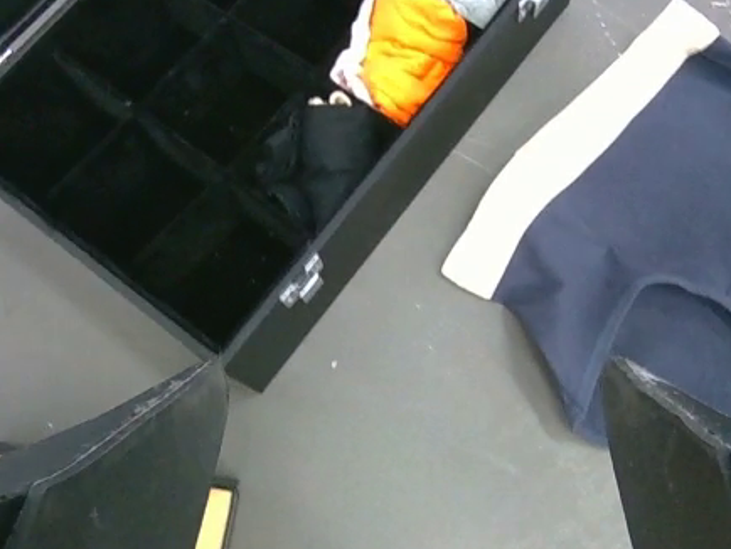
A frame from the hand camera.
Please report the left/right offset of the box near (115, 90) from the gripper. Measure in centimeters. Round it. left 18
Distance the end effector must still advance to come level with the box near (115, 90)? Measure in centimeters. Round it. 27
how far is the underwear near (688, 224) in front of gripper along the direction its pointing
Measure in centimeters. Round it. 22
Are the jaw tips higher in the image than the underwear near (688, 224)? no
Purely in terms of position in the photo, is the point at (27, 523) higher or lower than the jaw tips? lower
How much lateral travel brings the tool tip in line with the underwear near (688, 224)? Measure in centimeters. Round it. right 18
